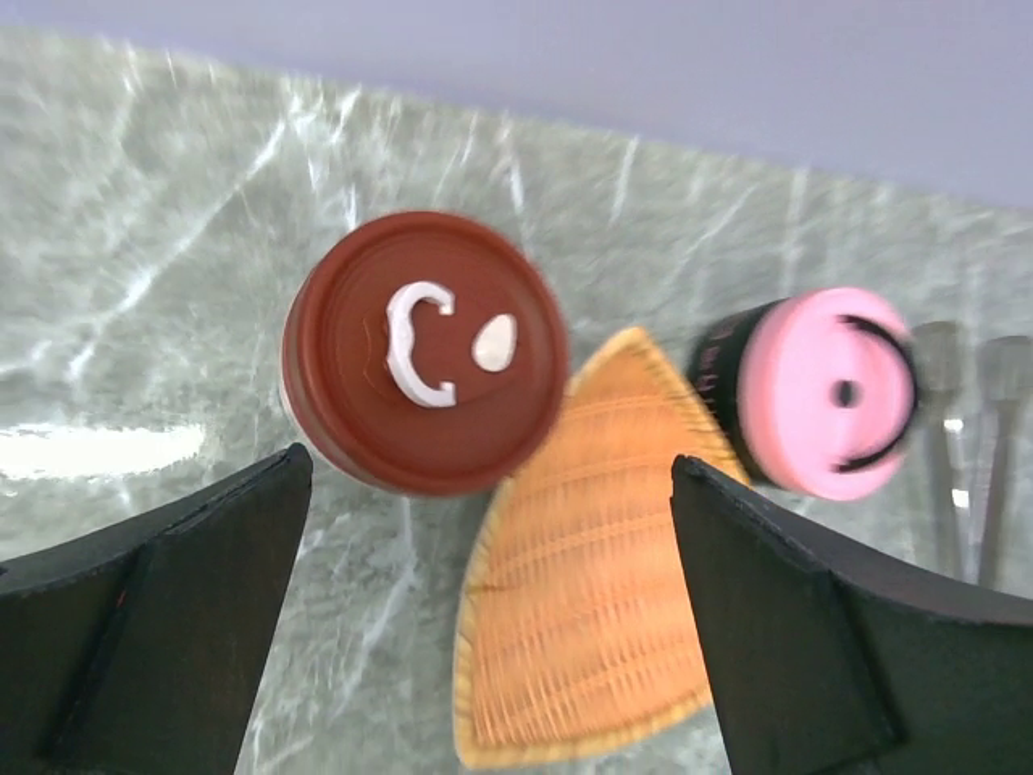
- Taking depth into account, what's the distance between the red-brown lid at pixel <363, 362> and the pink lid at pixel <827, 388>, in centimeters? Round it. Number only.
= 26
- Along the viewing direction, how far away is the orange woven fan-shaped tray, in centimeters? Round it. Number only.
= 35
- What width must the gripper clear to close on the red-brown lid at pixel <363, 362>, in centimeters? Round it. Number only.
= 11
- How far back from the lens is the pink lid at pixel <827, 388>, in centimeters? Round it. Number only.
= 35
